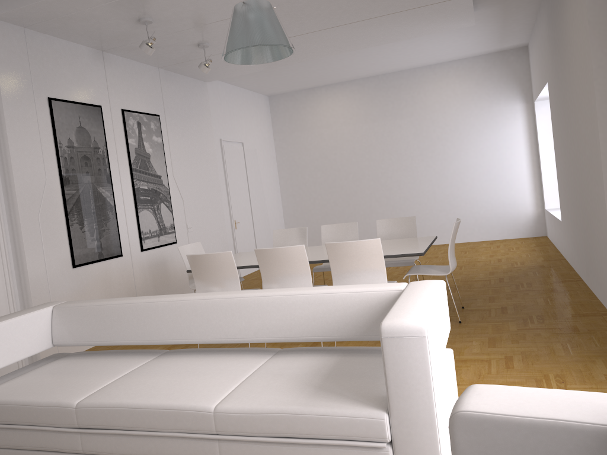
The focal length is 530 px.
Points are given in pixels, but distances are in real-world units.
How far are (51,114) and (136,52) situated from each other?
1.53 metres

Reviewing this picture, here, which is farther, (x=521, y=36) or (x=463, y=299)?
(x=521, y=36)

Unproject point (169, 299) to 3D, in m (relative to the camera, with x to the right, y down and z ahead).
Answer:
(-0.78, 0.48, 3.06)

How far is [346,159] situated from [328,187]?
27.7 inches

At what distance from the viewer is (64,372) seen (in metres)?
2.99

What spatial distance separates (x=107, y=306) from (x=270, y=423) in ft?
4.99

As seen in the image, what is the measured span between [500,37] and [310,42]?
3.66 metres

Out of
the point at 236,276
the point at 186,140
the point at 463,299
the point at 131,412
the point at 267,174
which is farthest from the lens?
the point at 267,174

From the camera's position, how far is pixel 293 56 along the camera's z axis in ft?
24.9

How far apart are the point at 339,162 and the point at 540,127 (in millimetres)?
3841

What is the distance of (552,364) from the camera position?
3.58 meters

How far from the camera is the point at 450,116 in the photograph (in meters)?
10.1

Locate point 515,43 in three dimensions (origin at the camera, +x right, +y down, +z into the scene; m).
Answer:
(3.73, -3.05, 9.26)

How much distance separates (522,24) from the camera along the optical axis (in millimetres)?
8056

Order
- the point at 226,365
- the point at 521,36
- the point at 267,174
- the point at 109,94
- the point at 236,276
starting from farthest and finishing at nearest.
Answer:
the point at 267,174
the point at 521,36
the point at 109,94
the point at 236,276
the point at 226,365

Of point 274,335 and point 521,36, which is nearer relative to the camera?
point 274,335

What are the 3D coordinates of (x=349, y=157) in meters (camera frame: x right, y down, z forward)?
(0.95, -1.22, 10.87)

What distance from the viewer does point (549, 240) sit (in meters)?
9.12

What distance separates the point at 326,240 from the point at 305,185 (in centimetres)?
483

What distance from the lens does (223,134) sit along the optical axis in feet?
30.4

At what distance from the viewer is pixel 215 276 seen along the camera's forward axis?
486 centimetres

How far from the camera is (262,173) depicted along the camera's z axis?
34.9 feet

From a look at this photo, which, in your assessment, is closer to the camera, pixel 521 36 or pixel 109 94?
pixel 109 94
